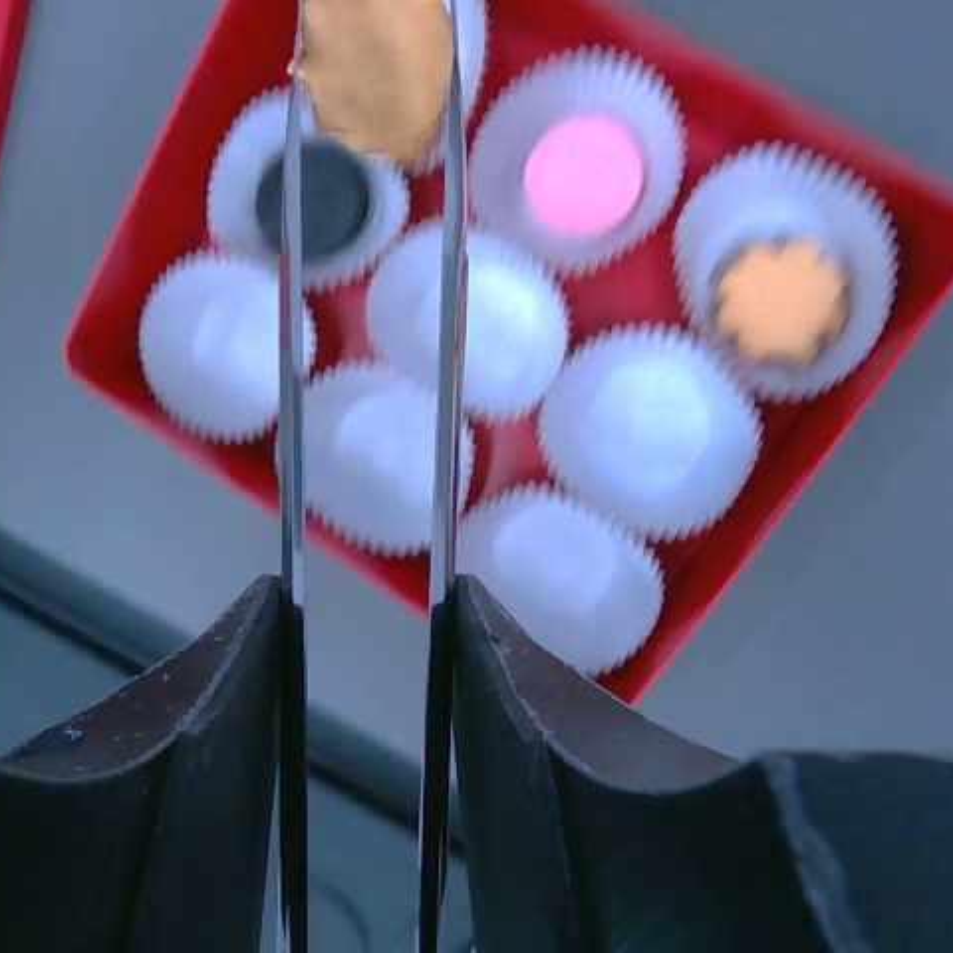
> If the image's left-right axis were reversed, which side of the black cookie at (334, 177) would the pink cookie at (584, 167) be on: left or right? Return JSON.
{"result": "left"}
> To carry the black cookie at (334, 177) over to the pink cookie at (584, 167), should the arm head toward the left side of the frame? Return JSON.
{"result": "no"}
